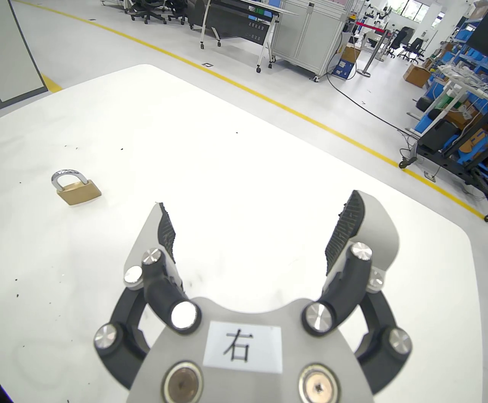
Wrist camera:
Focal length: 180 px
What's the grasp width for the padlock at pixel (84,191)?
5.5 cm.

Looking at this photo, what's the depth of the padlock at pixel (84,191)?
25.7 cm.

